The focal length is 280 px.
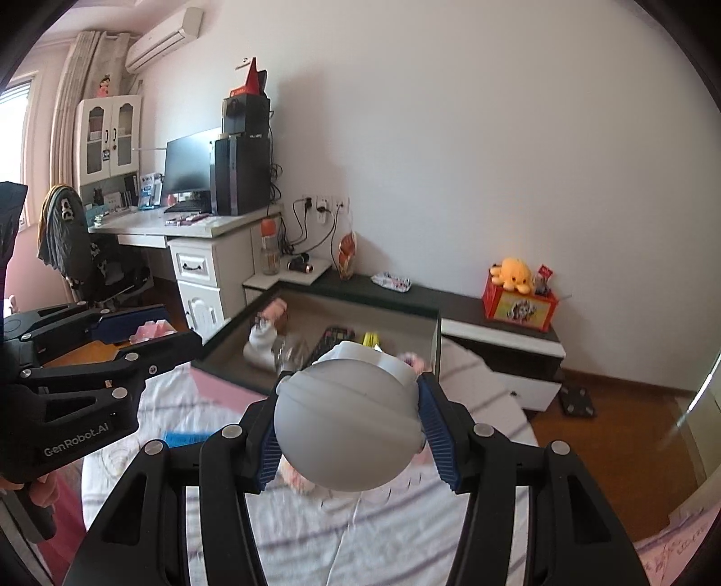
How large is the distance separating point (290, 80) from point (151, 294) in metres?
1.901

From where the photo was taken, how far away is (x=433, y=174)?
111.3 cm

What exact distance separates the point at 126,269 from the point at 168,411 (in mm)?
1699

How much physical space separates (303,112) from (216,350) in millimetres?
1302

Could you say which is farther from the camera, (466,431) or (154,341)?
(154,341)

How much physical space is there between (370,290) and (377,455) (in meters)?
1.204

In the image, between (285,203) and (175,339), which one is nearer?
(175,339)

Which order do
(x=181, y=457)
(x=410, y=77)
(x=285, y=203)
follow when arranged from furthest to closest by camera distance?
1. (x=285, y=203)
2. (x=410, y=77)
3. (x=181, y=457)

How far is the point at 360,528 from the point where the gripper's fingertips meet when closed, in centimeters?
16.5

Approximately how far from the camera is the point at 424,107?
972 mm

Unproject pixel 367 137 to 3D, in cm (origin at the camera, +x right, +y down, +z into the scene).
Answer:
(5.8, -79.0, 111.1)

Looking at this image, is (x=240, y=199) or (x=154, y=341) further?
(x=240, y=199)

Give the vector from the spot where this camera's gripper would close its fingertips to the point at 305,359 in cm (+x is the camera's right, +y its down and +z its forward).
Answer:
(-6.5, 2.9, 22.6)

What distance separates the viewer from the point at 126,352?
9.8cm

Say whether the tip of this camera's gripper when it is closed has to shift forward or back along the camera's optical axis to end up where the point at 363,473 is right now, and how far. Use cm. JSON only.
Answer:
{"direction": "back", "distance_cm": 5.3}

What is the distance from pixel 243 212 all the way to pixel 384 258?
0.718 metres

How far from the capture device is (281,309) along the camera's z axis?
41.8 cm

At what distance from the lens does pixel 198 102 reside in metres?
1.197

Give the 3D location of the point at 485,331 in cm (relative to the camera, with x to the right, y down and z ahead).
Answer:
(53.2, 9.3, 103.9)

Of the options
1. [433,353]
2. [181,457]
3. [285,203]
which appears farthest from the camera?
[285,203]

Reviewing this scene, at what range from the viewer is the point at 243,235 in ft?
3.697

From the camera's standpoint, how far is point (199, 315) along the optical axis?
1173mm

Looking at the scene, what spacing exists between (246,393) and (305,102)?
4.563 feet

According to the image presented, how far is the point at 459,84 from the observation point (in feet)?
2.861

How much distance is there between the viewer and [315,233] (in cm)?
139.3

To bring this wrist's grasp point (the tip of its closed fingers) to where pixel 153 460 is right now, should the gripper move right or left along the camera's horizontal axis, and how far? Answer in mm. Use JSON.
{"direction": "left", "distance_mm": 57}

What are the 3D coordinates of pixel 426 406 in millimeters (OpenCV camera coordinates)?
(26, 35, 94)
